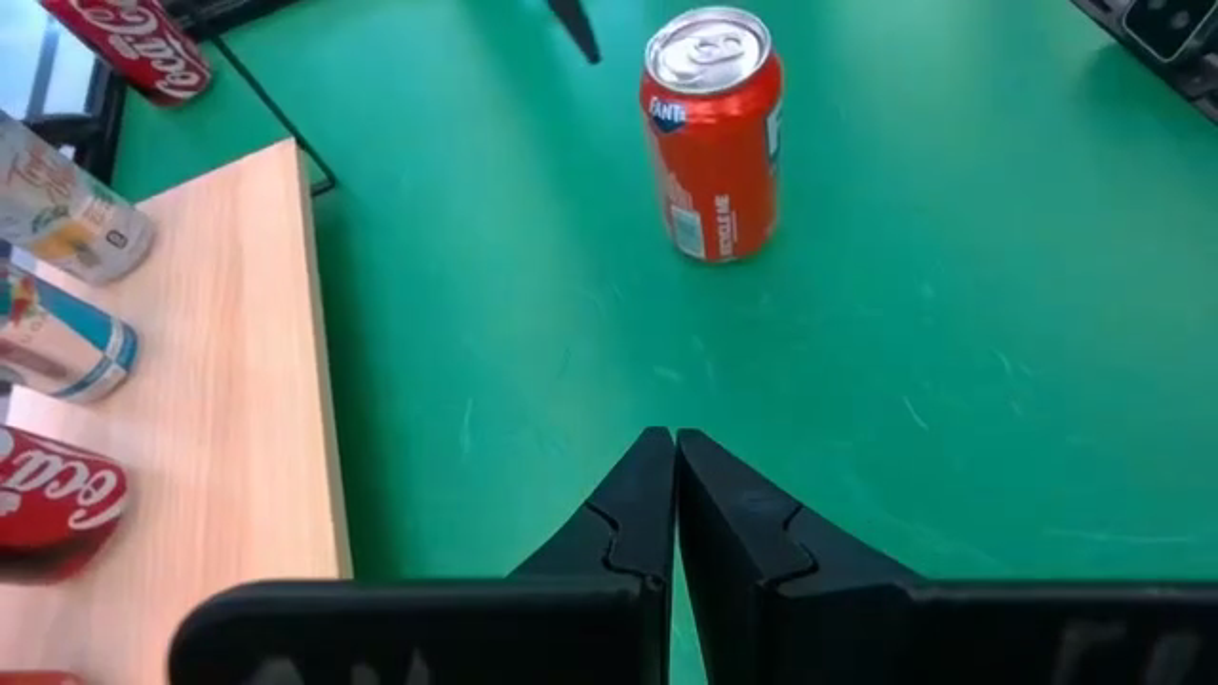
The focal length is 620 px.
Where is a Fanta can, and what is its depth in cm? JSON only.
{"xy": [714, 134], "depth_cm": 26.8}
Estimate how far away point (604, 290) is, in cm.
36.3
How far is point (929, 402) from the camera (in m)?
0.29
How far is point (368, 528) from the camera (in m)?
0.32
